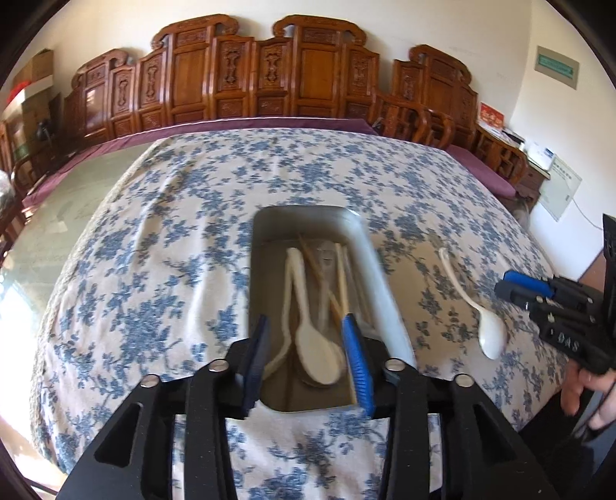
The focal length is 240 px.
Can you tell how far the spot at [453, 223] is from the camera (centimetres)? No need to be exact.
Approximately 38 centimetres
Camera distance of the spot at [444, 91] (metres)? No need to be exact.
Approximately 1.03 metres
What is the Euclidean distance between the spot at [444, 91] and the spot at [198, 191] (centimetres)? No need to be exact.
Approximately 159 centimetres
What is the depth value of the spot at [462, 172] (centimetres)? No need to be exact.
Approximately 59 centimetres
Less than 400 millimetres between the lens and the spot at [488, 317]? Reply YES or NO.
YES
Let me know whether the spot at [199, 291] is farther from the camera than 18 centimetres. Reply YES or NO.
YES
